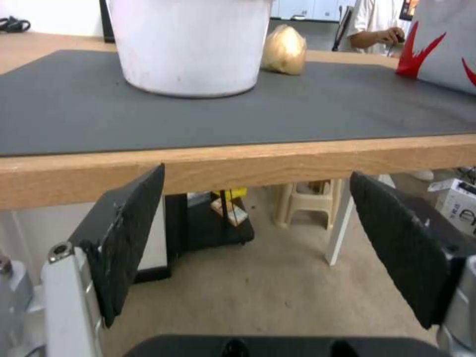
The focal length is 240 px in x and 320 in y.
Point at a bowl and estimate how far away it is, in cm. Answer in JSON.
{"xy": [191, 45], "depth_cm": 26.4}
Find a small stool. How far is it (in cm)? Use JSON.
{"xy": [310, 203], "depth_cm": 139.5}
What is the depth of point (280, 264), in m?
1.222
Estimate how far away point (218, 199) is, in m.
1.431
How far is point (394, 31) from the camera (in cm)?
158.1
